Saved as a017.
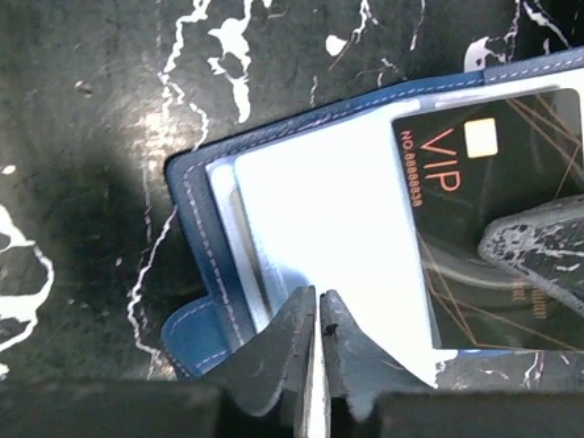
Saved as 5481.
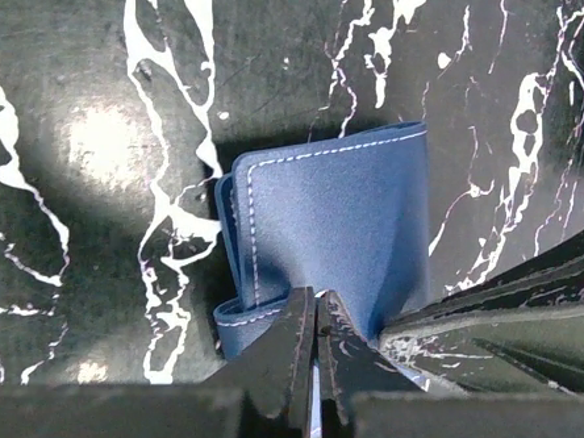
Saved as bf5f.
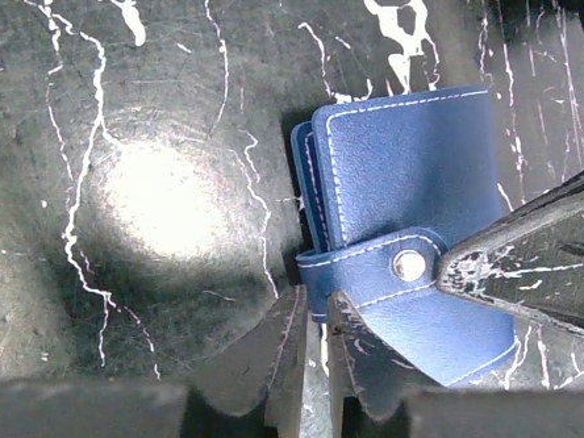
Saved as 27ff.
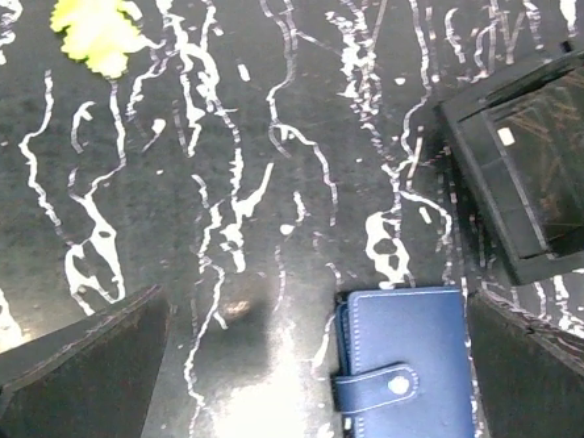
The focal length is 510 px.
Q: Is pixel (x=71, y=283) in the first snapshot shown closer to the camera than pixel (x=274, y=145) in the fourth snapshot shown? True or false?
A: true
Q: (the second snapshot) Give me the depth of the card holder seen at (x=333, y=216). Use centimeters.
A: roughly 16.1 centimeters
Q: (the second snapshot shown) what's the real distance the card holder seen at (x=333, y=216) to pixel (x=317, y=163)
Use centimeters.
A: roughly 1.8 centimeters
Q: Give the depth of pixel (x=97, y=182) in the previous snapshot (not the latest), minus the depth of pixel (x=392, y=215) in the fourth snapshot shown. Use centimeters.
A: -17.3 centimeters
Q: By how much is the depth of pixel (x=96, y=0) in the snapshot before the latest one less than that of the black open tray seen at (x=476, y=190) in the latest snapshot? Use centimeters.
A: 16.2 centimeters
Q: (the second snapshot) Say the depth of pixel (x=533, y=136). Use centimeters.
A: roughly 23.1 centimeters
